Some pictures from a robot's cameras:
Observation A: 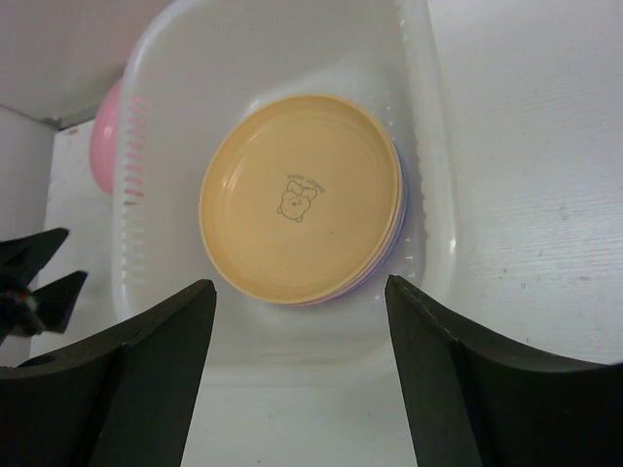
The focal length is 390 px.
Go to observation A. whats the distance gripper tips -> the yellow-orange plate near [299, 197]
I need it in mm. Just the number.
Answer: 231
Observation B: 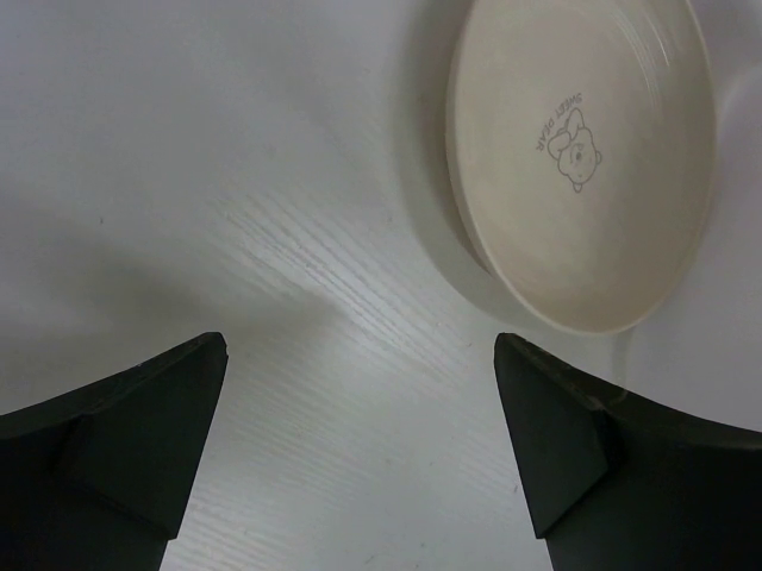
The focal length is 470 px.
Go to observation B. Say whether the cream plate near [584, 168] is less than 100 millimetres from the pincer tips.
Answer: No.
